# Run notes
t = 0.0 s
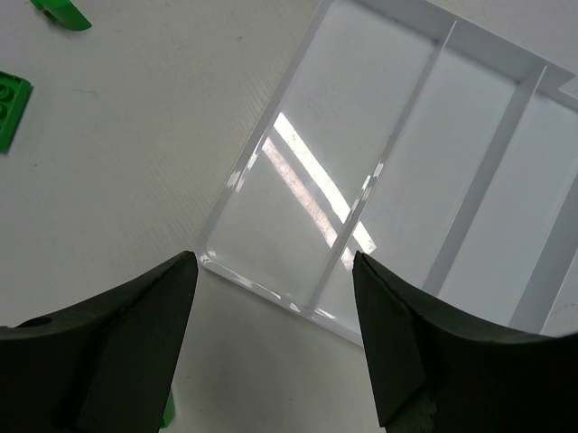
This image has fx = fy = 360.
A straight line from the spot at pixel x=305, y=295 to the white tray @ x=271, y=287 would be 2.8 centimetres long.
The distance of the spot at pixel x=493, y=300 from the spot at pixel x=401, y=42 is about 23.7 centimetres.
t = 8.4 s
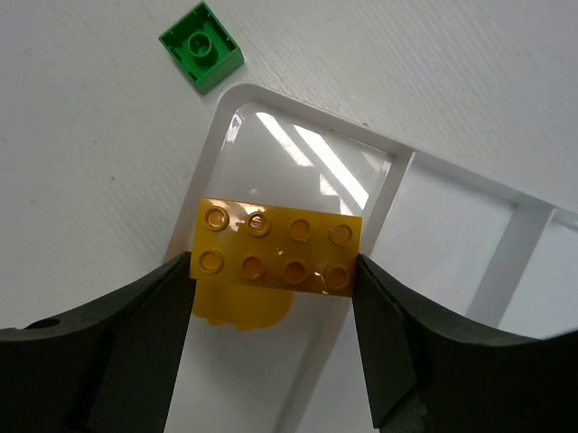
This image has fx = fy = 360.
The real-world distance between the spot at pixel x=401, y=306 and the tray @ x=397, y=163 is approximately 13.2 centimetres.
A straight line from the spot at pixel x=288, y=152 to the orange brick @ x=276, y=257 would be 9.3 centimetres long.
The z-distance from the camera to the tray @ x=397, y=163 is 20.4 centimetres.
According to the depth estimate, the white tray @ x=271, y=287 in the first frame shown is 29.6 centimetres from the camera.
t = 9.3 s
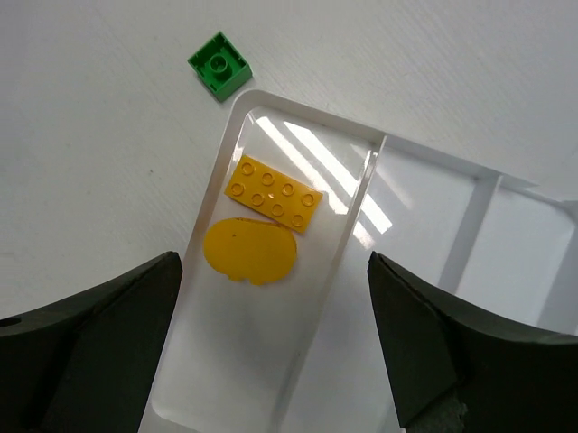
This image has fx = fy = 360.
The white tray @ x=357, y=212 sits 26.6 centimetres from the camera.
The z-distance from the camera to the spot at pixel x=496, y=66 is 25.9 centimetres.
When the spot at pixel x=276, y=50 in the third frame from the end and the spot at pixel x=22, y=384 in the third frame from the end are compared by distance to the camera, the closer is the spot at pixel x=22, y=384 in the third frame from the end.
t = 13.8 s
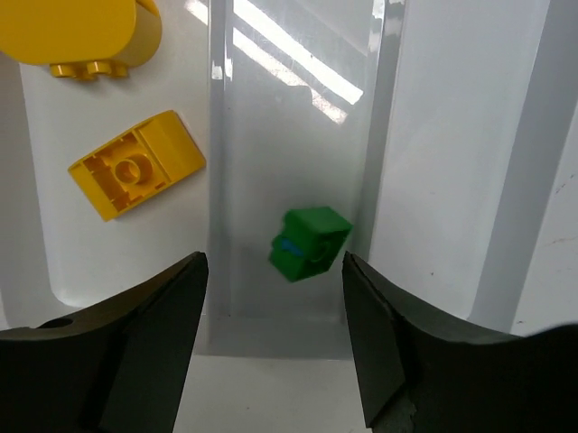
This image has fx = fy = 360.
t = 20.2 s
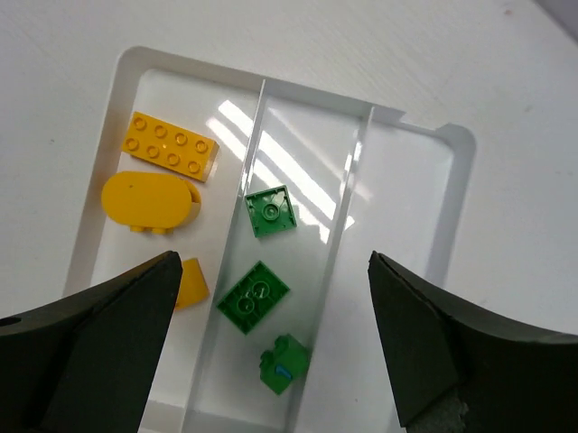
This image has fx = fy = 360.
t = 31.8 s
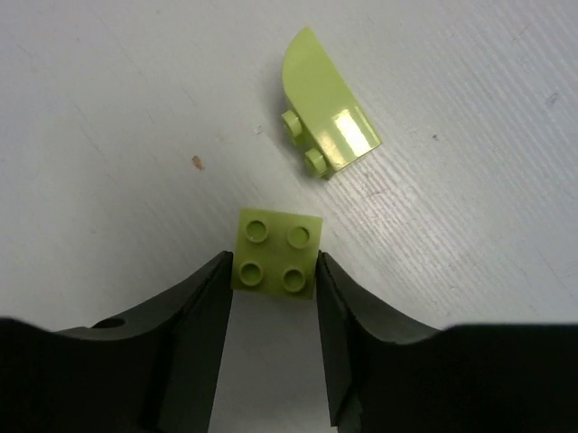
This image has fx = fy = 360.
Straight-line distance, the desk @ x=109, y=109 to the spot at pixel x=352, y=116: 10.4 centimetres.
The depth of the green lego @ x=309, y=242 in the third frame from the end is 16.1 centimetres.
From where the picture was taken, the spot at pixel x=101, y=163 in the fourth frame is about 17.2 centimetres away.
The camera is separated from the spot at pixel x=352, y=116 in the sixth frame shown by 11.8 centimetres.
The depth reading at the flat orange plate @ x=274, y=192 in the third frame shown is 24.9 centimetres.
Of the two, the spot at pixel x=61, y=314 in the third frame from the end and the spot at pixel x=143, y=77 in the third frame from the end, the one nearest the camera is the spot at pixel x=143, y=77 in the third frame from the end.
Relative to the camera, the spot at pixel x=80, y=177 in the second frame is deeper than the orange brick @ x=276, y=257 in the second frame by 8.0 centimetres.
